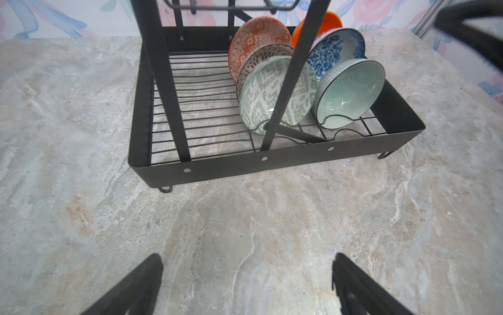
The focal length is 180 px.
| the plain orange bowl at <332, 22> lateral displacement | 16.9 cm right. |
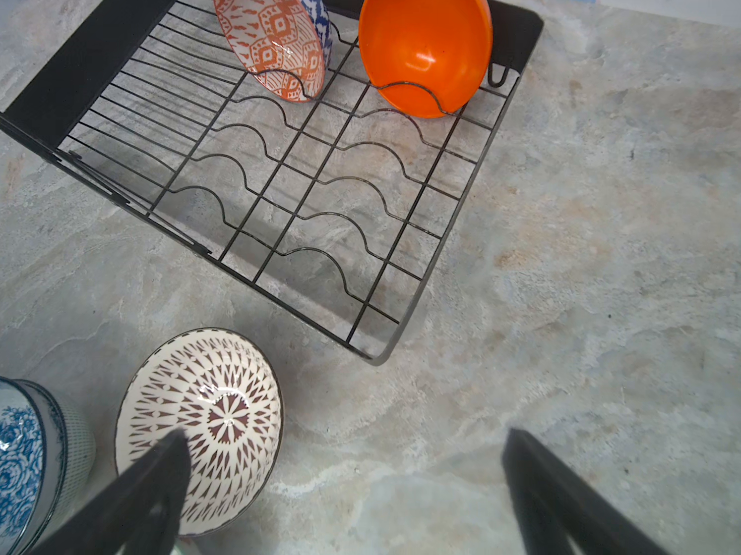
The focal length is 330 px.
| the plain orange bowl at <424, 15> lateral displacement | 6.5 cm right. |
